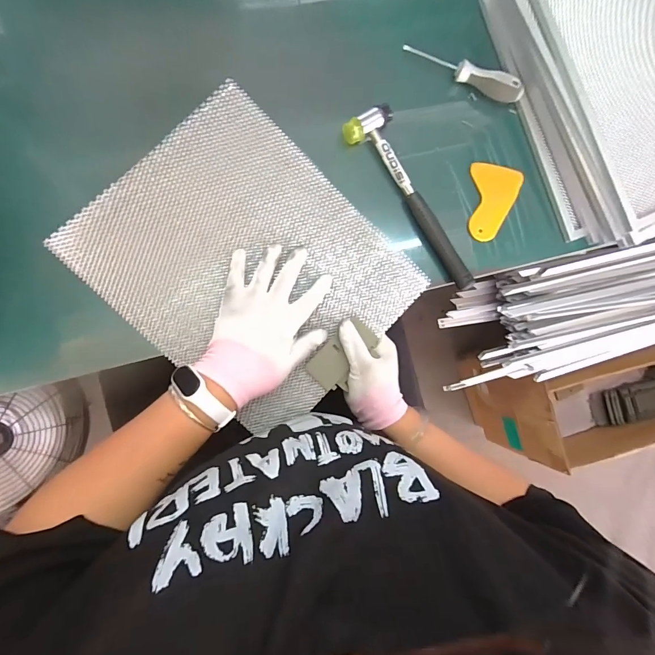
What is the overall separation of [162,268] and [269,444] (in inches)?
9.26

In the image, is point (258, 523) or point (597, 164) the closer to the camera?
point (258, 523)

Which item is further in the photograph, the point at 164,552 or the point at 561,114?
the point at 561,114

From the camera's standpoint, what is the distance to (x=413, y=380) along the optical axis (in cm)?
62.7

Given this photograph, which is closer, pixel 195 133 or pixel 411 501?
pixel 411 501

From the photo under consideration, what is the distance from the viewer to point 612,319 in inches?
24.51

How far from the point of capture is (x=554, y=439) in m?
0.756

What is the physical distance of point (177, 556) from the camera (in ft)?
0.736

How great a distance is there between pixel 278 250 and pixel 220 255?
0.069 meters

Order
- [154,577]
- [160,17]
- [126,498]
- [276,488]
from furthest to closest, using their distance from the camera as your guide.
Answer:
[160,17], [126,498], [276,488], [154,577]

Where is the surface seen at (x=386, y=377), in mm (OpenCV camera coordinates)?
(69, 58, 426)

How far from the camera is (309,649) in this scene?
0.200 metres

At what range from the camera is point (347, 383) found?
42.9cm

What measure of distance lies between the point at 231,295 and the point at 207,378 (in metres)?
0.097

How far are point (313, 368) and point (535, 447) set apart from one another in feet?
2.165

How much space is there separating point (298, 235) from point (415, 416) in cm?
25.3

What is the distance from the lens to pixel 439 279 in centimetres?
46.7

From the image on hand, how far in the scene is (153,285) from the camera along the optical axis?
411 millimetres

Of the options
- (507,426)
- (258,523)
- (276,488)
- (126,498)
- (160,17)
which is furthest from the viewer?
(507,426)

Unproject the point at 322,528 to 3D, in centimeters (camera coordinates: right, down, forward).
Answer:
(-0.4, 13.6, 24.8)

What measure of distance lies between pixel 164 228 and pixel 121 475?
0.258m

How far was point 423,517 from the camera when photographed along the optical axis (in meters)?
0.254

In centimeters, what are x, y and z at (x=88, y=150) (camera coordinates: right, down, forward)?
(-49.1, -36.4, 75.5)
